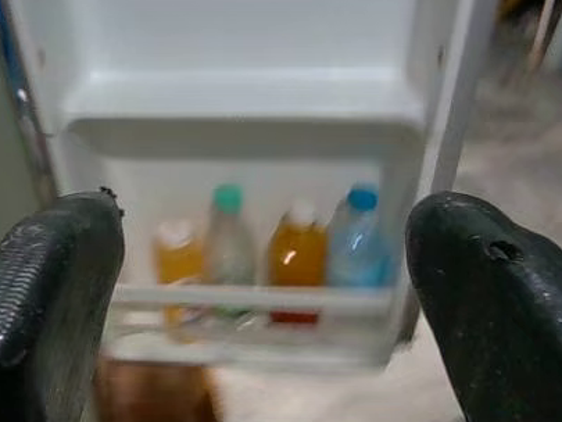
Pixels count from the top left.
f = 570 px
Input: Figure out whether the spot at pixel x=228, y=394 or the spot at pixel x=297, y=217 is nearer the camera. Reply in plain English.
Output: The spot at pixel x=297, y=217 is closer.
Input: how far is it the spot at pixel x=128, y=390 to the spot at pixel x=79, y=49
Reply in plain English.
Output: 53.2 centimeters
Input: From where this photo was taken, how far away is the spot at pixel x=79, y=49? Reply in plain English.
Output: Approximately 52.7 centimeters.
